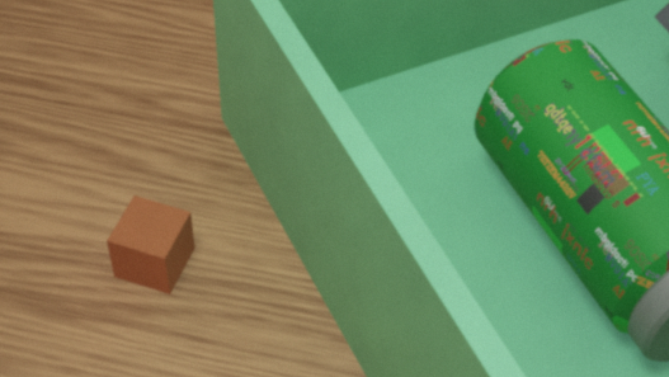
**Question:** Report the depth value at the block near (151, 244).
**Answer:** 51.6 centimetres

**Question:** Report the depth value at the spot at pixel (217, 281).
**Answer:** 53.9 centimetres

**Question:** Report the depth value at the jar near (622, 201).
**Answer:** 48.7 centimetres

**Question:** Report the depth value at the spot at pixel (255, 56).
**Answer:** 50.7 centimetres

